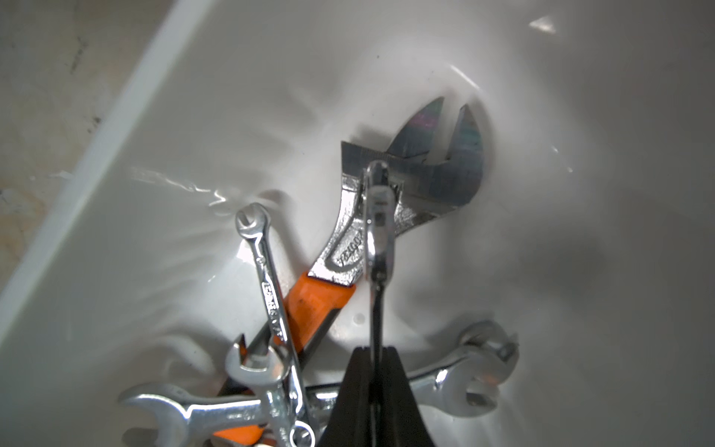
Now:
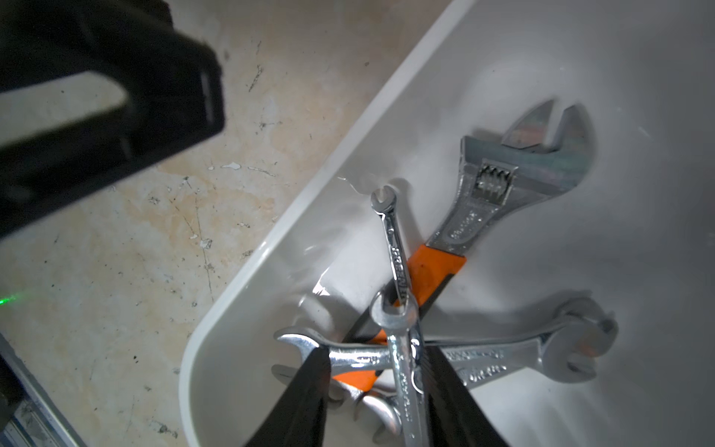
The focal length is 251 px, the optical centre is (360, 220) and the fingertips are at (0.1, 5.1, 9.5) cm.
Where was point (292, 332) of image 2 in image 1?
[144, 391]
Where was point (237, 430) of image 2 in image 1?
out of view
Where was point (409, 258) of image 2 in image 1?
[285, 293]
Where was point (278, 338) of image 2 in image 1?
[124, 402]
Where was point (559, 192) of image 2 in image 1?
[453, 210]
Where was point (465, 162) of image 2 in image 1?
[344, 175]
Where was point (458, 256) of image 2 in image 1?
[345, 286]
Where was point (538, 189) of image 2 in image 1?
[428, 207]
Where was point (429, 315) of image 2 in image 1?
[320, 355]
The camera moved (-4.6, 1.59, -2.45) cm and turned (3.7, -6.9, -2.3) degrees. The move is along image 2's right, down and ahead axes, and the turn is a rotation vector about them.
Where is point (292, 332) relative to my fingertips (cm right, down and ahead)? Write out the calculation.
Match in image 1: (144, 391)
Lens distortion: small
Without the rotation = (144, 391) rotated by (-3.7, 6.9, 2.3) degrees = (178, 390)
Parallax in x = 178 − 292 = -114 px
Pixels from centre = 178 − 360 = -182 px
Depth = (focal length × move right − pixels from centre × move ahead) ÷ parallax = (251 × (-4.6) − (-182) × (-2.45)) ÷ (-114) = (-1154.6 − 445.9) ÷ (-114) = -1600.5 ÷ (-114) = 14.0 cm
Right of the camera ≈ -3.8 cm
Down from the camera ≈ 5.8 cm
Offset = (right, down, depth) − fingertips = (-3.8, 5.8, 14.0) − (0.1, 5.1, 9.5) = (-3.9, 0.7, 4.5) cm
Between the fingers? no
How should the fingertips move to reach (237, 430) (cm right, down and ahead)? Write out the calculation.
Match in image 1: out of view, so can't triangulate
Depth ≈ 11.8 cm
Right of the camera ≈ -5.8 cm
Down from the camera ≈ 9.2 cm
Offset = (right, down, depth) − fingertips = (-5.8, 9.2, 11.8) − (0.1, 5.1, 9.5) = (-5.9, 4.1, 2.3) cm
Between the fingers? no
